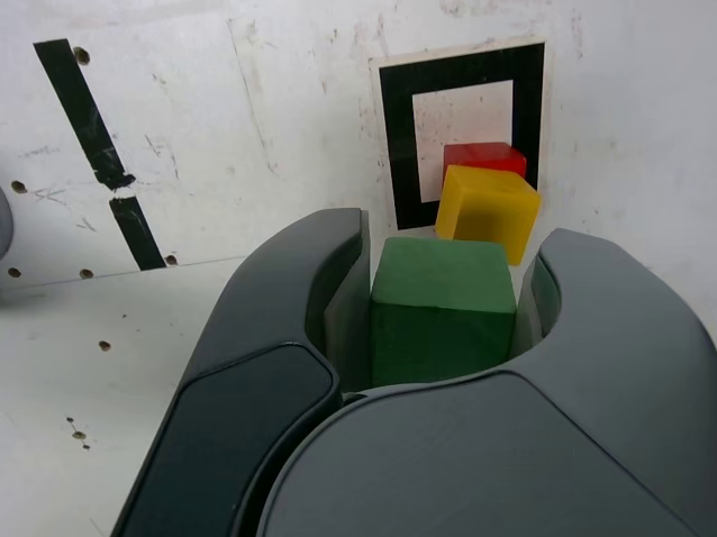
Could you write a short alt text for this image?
A gripper holding a green block beside yellow and red blocks on a scuffed white surface.
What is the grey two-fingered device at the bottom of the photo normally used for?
Gripping and holding objects
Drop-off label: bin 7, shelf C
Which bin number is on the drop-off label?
Bin 7
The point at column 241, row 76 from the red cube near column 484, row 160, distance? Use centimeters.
14.9
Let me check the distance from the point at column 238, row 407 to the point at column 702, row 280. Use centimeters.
39.3
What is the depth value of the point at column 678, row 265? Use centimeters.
33.1
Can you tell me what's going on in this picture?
A grey gripper holds a green block next to a yellow block and a red block, above a scuffed white surface with black markings.
